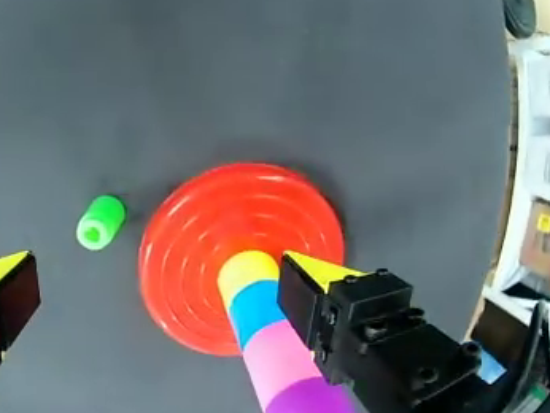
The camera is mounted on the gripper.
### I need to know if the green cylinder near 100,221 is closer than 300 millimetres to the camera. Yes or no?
Yes.

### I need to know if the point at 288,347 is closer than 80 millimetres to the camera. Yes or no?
No.

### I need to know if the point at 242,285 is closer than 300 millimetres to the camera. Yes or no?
Yes.

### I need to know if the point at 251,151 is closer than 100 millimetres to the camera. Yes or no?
No.

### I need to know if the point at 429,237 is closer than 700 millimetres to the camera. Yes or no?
Yes.

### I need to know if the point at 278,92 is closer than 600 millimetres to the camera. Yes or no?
Yes.

